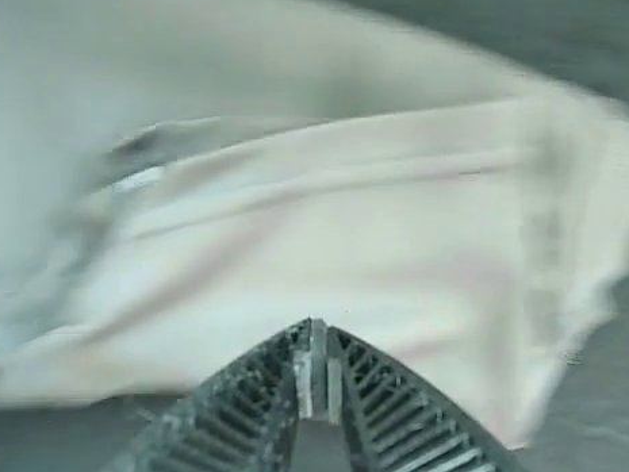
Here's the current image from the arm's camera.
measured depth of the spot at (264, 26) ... 17.4 centimeters.
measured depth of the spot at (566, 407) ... 19.5 centimeters.
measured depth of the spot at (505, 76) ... 17.5 centimeters.
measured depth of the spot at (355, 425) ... 10.1 centimeters.
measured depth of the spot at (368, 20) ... 17.3 centimeters.
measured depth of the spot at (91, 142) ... 18.3 centimeters.
